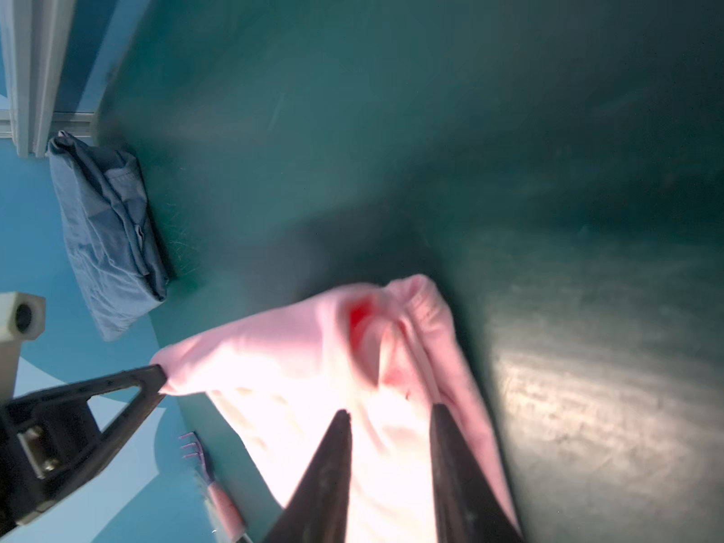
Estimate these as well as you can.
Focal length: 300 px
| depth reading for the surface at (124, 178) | 40.3 centimeters |
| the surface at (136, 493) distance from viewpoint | 67.5 centimeters |
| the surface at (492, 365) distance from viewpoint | 13.9 centimeters |
